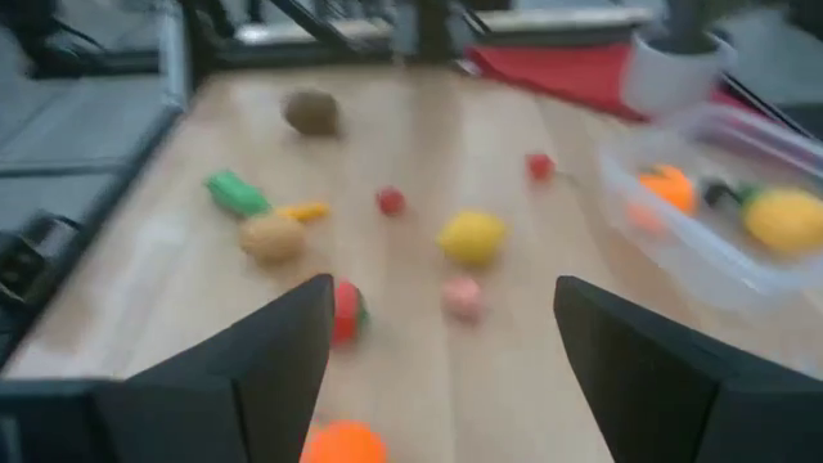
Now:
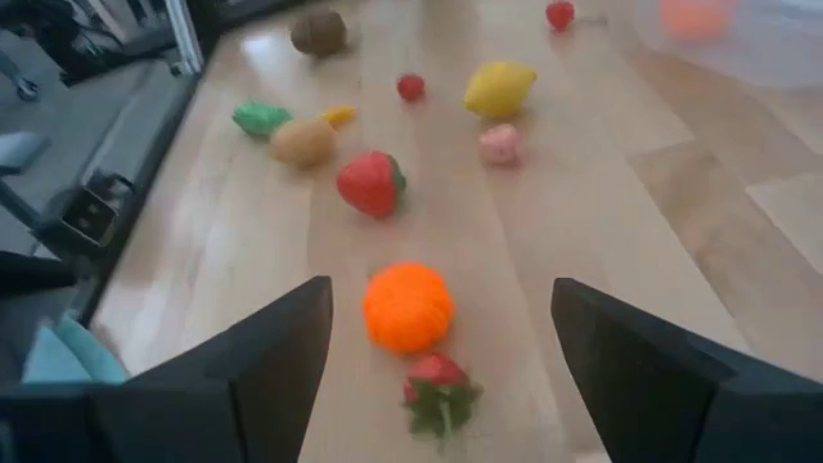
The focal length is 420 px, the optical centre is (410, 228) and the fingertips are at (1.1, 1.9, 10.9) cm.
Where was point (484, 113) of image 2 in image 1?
[453, 256]
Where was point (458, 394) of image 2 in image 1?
out of view
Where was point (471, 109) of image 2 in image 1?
[442, 250]
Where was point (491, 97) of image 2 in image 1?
[463, 246]
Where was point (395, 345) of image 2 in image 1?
out of view
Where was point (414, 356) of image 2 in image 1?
out of view
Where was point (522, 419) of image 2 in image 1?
out of view
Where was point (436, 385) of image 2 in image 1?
out of view
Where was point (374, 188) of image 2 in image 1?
[336, 323]
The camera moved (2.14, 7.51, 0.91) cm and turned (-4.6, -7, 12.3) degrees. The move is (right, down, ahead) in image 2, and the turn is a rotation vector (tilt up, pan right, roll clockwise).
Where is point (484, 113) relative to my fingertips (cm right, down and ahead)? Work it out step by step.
Match in image 1: (453, 256)
Lens distortion: small
With the camera's turn undone = (453, 256) rotated by (4.6, 7, -12.3) degrees = (507, 207)
Parallax in y = 207 - 113 = 94 px
Pixels from centre = 207 - 228 = -21 px
Depth = (focal length * move down - pixels from centre * move ahead) / parallax = (420 * 7.51 - (-21) * 0.91) / 94 = (3154.2 - (-19.11)) / 94 = 3173.31 / 94 = 33.8 cm
Right of the camera = (x - centre x) * depth / focal length = (484 - 410) * 33.8 / 420 = 6.0 cm
Down from the camera = (y - centre y) * depth / focal length = (113 - 228) * 33.8 / 420 = -9.3 cm
Offset = (right, down, depth) - fingertips = (6.0, -9.3, 33.8) - (1.1, 1.9, 10.9) = (4.9, -11.2, 22.9) cm
Between the fingers? no
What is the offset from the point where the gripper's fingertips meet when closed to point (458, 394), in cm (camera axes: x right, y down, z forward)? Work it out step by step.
Match in image 1: out of view, so can't triangulate
Depth by eye ≈ 19.7 cm
Right of the camera = (x - centre x) * depth / focal length = (458 - 410) * 19.7 / 420 = 2.3 cm
Down from the camera = (y - centre y) * depth / focal length = (394 - 228) * 19.7 / 420 = 7.8 cm
Offset = (right, down, depth) - fingertips = (2.3, 7.8, 19.7) - (1.1, 1.9, 10.9) = (1.2, 5.9, 8.8) cm
Between the fingers? no
